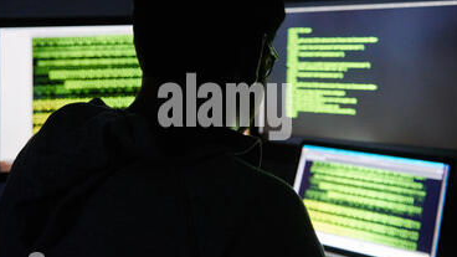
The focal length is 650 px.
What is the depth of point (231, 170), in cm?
99.3
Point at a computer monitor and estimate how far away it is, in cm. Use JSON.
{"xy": [383, 73], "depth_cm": 151.4}
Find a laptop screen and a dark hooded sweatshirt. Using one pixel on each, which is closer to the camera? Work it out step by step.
Laptop screen: pixel (373, 202), depth ≈ 142.2 cm
Dark hooded sweatshirt: pixel (144, 194), depth ≈ 97.8 cm
Compare the depths: 97.8 < 142.2
Closer to the camera: dark hooded sweatshirt
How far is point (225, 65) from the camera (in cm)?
104.5
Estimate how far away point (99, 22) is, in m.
1.587
